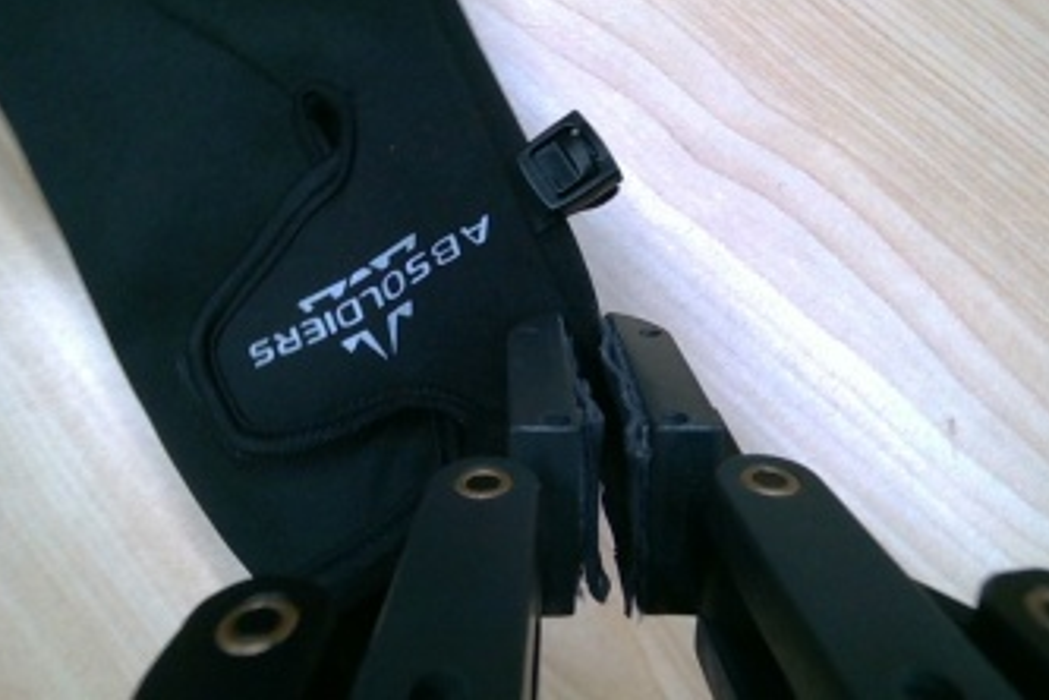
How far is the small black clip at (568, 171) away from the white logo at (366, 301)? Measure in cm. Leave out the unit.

5

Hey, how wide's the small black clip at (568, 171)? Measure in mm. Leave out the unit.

14

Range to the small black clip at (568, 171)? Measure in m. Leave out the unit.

0.12

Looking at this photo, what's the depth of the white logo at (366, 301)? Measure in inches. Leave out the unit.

6

